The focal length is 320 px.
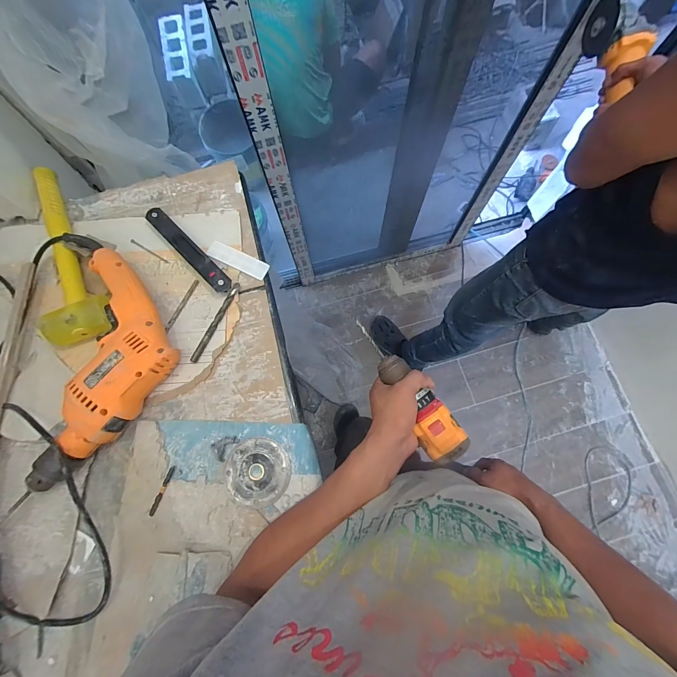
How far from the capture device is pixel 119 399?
38.6cm

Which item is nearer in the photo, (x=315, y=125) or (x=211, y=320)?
(x=211, y=320)

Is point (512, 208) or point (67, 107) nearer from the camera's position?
point (67, 107)

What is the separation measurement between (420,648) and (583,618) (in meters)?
0.115

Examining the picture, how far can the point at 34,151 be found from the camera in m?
0.542

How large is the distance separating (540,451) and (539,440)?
0.042m

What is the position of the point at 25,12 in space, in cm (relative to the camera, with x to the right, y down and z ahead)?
(-34.4, -35.9, 34.8)

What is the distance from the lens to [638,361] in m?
1.227

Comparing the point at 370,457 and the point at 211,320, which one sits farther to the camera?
the point at 211,320

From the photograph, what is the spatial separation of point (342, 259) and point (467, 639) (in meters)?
1.345

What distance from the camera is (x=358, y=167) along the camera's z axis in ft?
6.131

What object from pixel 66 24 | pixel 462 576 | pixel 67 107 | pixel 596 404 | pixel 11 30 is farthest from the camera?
pixel 596 404

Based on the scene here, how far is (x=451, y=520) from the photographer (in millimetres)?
303

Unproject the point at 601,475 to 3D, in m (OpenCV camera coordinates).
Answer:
(1.013, 0.528, 1.218)

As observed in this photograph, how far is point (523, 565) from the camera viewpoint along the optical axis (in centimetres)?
26.4

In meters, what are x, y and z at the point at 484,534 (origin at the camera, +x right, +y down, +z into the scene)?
(0.132, 0.178, 0.288)

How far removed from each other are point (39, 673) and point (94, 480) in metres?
0.204

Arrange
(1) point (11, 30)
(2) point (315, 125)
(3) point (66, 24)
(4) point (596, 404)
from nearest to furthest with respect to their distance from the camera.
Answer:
(1) point (11, 30) < (3) point (66, 24) < (4) point (596, 404) < (2) point (315, 125)

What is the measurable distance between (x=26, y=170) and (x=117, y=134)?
15.6 cm

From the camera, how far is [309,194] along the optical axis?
1.798 metres

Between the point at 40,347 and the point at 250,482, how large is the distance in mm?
356

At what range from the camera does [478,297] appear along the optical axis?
84.1cm

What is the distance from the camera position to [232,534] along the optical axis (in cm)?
39.1
